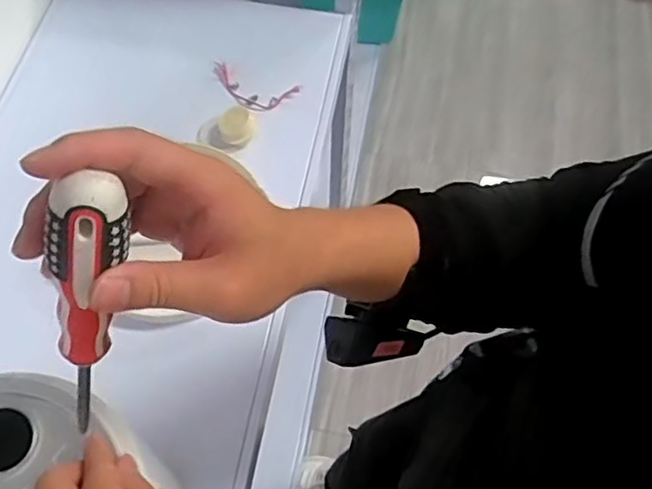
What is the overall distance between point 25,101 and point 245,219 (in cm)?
64.1

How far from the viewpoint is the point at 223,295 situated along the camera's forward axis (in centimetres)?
30.7

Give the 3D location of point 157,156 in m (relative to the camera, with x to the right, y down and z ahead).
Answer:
(-0.073, -0.038, 0.283)

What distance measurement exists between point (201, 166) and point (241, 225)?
33 millimetres

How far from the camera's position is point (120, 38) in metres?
0.942

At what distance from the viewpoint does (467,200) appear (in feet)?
1.445

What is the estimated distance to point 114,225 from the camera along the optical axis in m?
0.278

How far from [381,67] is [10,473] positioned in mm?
1645

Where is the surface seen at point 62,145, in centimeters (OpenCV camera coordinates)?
(-10.8, -4.0, 26.4)

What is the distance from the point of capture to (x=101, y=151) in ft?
0.888

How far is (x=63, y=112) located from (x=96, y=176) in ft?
2.181

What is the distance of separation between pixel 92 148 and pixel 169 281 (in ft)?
0.224

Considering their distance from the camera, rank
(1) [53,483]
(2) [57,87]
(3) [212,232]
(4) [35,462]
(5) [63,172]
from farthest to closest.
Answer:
(2) [57,87] > (4) [35,462] > (1) [53,483] > (3) [212,232] > (5) [63,172]

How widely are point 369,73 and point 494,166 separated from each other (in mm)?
639

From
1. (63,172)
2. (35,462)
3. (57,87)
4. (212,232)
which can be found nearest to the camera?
(63,172)

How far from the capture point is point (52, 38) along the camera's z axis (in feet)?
2.884

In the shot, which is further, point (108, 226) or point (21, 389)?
point (21, 389)

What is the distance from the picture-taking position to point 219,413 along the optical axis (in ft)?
2.430

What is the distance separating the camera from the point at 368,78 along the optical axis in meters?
1.859

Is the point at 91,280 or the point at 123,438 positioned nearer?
the point at 91,280

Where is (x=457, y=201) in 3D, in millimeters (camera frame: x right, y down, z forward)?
(88, -29, 434)

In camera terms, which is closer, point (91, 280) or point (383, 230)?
point (91, 280)

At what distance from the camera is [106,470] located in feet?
1.223
